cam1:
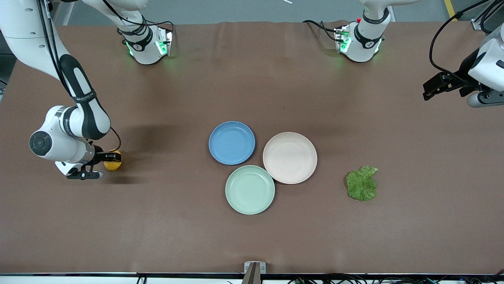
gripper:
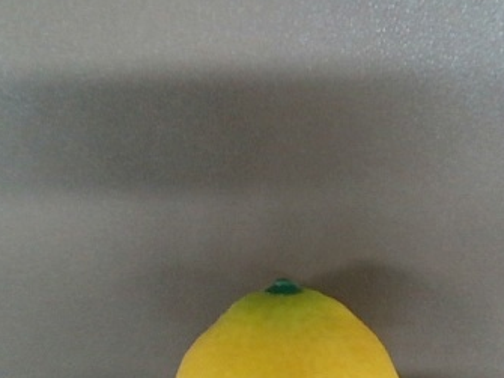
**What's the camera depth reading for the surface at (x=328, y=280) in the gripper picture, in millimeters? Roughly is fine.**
158

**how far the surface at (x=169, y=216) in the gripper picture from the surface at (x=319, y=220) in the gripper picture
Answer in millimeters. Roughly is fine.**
40

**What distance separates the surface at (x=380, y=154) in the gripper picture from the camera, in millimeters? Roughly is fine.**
148

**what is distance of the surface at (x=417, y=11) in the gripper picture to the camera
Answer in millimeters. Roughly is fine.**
142

